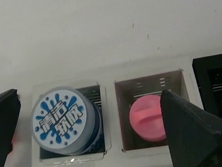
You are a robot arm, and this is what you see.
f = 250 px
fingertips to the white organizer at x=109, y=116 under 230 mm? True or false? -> true
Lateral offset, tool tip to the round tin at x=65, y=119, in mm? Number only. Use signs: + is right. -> -27
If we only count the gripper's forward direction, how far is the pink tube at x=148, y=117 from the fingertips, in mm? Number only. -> 26
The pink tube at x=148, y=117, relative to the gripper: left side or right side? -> right
